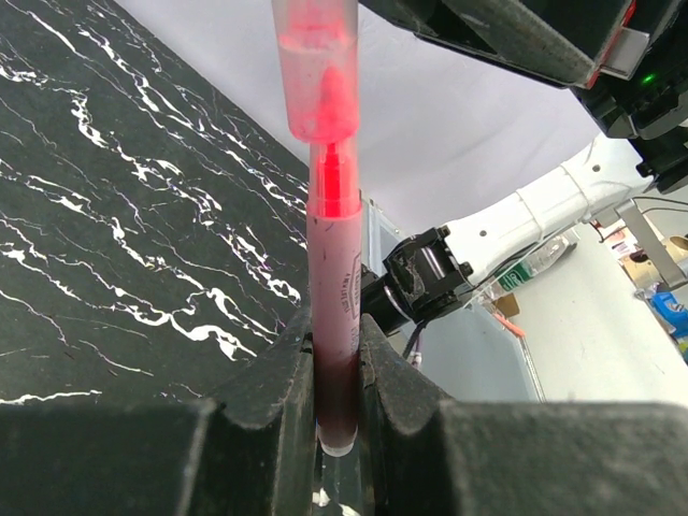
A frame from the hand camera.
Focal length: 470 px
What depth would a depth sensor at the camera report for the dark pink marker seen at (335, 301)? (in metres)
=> 0.101 metres
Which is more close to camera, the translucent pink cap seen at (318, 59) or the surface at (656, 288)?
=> the translucent pink cap seen at (318, 59)
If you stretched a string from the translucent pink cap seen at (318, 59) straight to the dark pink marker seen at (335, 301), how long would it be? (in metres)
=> 0.049 metres
